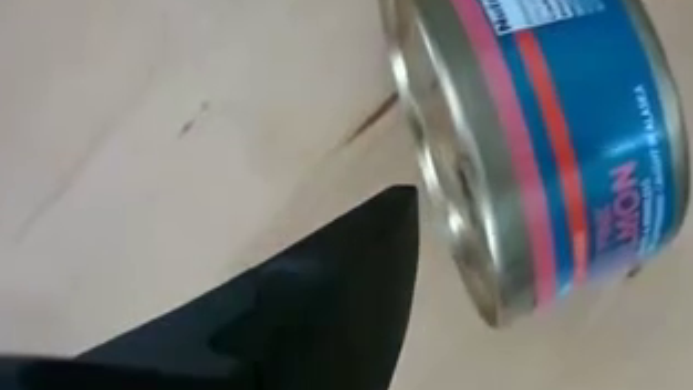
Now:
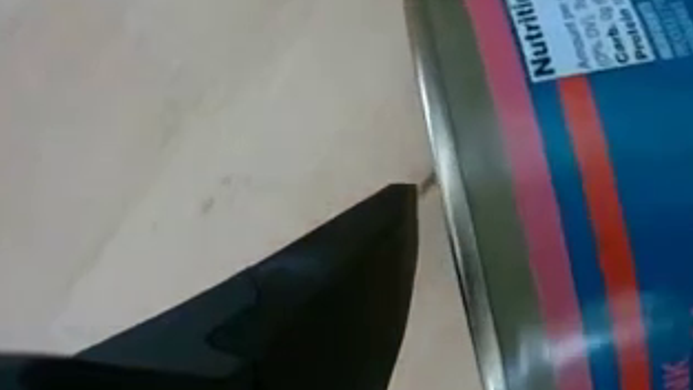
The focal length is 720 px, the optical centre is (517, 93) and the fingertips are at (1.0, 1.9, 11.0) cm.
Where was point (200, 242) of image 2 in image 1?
[180, 156]
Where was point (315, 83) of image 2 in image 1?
[286, 30]
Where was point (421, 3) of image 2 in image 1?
out of view
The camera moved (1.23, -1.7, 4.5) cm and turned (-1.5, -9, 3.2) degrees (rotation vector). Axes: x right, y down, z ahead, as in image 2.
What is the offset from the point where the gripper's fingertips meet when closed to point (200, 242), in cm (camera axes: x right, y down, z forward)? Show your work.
In image 1: (180, 156)
Lens distortion: small
Without the rotation = (180, 156) rotated by (1.5, 9, -3.2) degrees = (313, 149)
Disparity in x = 313 - 200 = 113 px
Pixels from centre = 313 - 517 = -204 px
Depth = (focal length * move right - pixels from centre * move ahead) / disparity = (720 * 1.23 - (-204) * 4.5) / 113 = (885.6 - (-918)) / 113 = 1803.6 / 113 = 16.0 cm
Right of the camera = (x - centre x) * depth / focal length = (200 - 517) * 16.0 / 720 = -7.0 cm
Down from the camera = (y - centre y) * depth / focal length = (242 - 93) * 16.0 / 720 = 3.3 cm
Offset = (right, down, depth) - fingertips = (-7.0, 3.3, 16.0) - (1.0, 1.9, 11.0) = (-8.0, 1.4, 5.0) cm
Between the fingers? no
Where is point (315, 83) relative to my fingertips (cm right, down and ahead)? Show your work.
In image 1: (286, 30)
Lens distortion: small
Without the rotation = (286, 30) rotated by (1.5, 9, -3.2) degrees = (402, 23)
Disparity in x = 402 - 315 = 87 px
Pixels from centre = 402 - 517 = -115 px
Depth = (focal length * move right - pixels from centre * move ahead) / disparity = (720 * 1.23 - (-115) * 4.5) / 87 = (885.6 - (-517.5)) / 87 = 1403.1 / 87 = 16.1 cm
Right of the camera = (x - centre x) * depth / focal length = (315 - 517) * 16.1 / 720 = -4.5 cm
Down from the camera = (y - centre y) * depth / focal length = (83 - 93) * 16.1 / 720 = -0.2 cm
Offset = (right, down, depth) - fingertips = (-4.5, -0.2, 16.1) - (1.0, 1.9, 11.0) = (-5.5, -2.1, 5.1) cm
Between the fingers? no
